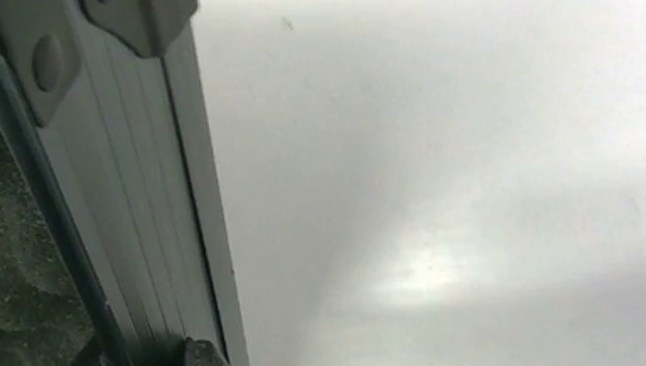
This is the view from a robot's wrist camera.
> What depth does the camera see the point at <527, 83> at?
0.260 m.
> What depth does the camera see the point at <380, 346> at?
0.257 m.
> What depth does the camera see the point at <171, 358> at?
0.132 m.
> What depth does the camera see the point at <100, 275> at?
0.101 m.
